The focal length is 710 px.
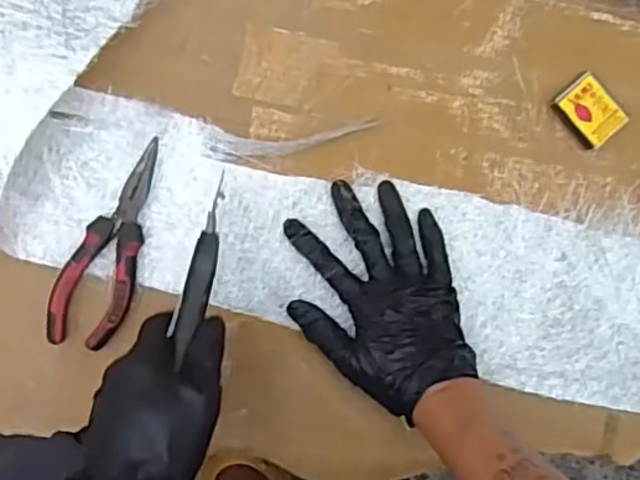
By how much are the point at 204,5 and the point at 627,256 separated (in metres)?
0.382

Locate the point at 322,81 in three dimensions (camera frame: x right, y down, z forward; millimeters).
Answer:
(3, -123, 545)

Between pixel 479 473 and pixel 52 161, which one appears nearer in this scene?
pixel 479 473

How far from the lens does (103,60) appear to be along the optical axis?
0.520 m

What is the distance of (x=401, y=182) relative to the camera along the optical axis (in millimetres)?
553

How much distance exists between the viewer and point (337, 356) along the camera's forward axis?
0.536m

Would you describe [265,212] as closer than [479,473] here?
No

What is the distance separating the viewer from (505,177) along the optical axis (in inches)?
21.78

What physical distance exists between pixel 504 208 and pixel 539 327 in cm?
9.9

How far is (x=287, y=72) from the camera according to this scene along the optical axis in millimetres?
542

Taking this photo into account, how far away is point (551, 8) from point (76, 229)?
0.398 m

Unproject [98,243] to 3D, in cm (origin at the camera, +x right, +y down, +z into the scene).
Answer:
(-16.1, 0.2, 52.2)

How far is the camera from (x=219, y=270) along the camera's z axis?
0.544 meters

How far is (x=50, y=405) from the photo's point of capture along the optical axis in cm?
53.9

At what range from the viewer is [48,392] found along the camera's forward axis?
538mm

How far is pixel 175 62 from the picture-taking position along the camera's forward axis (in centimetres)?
53.1

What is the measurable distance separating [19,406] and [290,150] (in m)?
0.280

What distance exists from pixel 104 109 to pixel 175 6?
0.301ft

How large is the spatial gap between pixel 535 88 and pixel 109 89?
0.323 meters

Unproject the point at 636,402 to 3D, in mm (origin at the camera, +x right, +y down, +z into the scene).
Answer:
(259, 133, 568)
